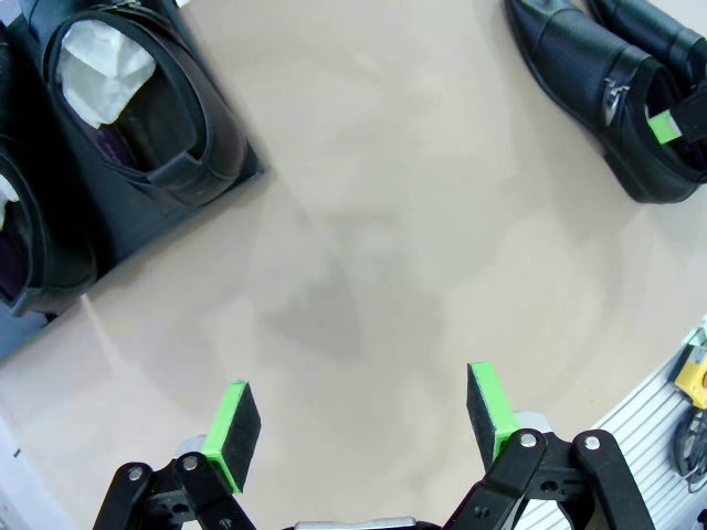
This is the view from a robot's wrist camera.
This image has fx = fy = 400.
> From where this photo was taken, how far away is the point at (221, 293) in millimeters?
334 millimetres
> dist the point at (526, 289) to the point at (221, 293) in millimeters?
271 millimetres
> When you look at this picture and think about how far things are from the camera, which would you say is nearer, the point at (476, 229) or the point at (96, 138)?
the point at (96, 138)
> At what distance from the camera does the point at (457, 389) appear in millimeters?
343 millimetres
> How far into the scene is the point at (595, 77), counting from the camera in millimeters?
276 millimetres
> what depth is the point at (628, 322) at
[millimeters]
346 millimetres
